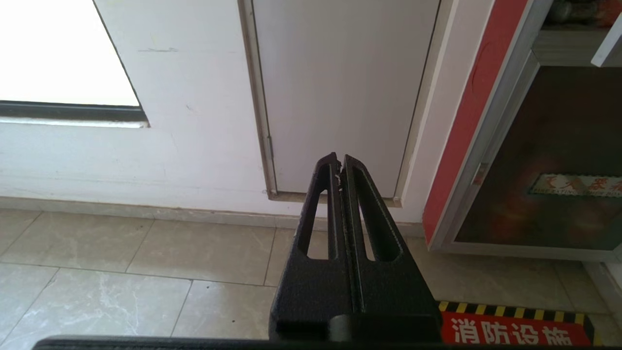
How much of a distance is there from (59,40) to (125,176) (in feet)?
1.738

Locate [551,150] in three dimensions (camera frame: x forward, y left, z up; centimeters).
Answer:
(82.9, -63.4, 6.9)

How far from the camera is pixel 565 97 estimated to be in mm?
727

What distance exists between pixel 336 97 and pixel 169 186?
800 mm

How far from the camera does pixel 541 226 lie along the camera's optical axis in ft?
3.390

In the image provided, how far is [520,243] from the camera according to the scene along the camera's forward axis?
1107mm

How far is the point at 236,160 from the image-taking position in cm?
118.6

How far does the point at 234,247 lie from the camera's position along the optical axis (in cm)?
135.4

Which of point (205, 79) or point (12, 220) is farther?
point (12, 220)

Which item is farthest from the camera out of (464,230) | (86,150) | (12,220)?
(12,220)

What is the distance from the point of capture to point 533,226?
103.7 centimetres

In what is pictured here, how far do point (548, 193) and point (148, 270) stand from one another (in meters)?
1.450

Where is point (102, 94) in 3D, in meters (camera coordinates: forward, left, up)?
(1.127, 0.754, 0.296)

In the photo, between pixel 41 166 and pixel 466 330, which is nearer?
pixel 466 330

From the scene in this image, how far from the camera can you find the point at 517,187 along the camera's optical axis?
0.926 meters

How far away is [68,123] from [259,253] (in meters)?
0.869

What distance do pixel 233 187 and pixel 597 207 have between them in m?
1.240

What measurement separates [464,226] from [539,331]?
0.462 metres

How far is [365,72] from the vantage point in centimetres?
94.5

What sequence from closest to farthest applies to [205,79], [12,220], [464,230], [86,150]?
1. [205,79]
2. [464,230]
3. [86,150]
4. [12,220]

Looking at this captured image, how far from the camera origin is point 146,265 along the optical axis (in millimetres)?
1292

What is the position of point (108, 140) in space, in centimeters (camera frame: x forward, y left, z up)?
(118.1, 76.6, 13.6)

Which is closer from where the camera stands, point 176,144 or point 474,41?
point 474,41
